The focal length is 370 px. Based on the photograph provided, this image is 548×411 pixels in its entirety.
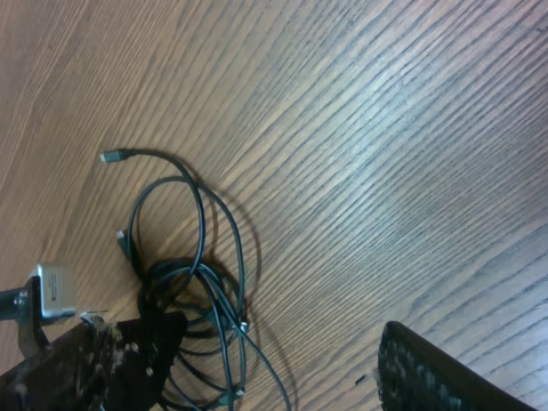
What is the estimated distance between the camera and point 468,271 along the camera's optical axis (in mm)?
245

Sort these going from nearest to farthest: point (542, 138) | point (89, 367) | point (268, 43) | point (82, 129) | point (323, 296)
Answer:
point (89, 367) → point (542, 138) → point (268, 43) → point (323, 296) → point (82, 129)

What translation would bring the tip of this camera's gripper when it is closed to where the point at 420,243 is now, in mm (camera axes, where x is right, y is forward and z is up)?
(104, 159, 9)

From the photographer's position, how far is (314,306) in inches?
11.63

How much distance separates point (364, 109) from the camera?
0.825 feet

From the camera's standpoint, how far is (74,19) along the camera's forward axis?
344mm

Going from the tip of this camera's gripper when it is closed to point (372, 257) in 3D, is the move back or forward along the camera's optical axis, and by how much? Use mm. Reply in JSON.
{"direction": "forward", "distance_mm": 174}

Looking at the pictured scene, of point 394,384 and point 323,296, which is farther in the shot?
point 323,296

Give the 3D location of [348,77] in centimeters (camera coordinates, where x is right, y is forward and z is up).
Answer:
(5.0, 25.2, 8.6)

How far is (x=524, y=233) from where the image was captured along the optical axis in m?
0.228

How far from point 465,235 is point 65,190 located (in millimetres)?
385

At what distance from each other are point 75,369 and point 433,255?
232mm

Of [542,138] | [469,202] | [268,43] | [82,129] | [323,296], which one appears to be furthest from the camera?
[82,129]

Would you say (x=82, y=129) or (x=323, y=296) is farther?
(x=82, y=129)

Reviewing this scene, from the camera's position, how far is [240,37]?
278mm

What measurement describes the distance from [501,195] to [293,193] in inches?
5.25

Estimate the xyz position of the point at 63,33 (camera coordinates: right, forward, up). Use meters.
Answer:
(-0.210, 0.353, 0.171)

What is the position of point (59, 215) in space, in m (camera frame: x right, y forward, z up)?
(-0.245, 0.408, -0.011)

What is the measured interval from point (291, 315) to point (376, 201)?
0.386ft

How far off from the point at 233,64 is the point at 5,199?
14.41 inches

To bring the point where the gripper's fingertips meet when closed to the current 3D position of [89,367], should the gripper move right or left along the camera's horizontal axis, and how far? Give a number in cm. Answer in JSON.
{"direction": "left", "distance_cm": 3.3}

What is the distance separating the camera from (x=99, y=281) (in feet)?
1.308

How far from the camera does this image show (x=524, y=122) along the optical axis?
218 mm

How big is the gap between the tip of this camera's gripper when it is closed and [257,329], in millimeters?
239

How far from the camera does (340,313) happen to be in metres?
0.287

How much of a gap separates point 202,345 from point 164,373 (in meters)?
0.072

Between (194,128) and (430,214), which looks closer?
(430,214)
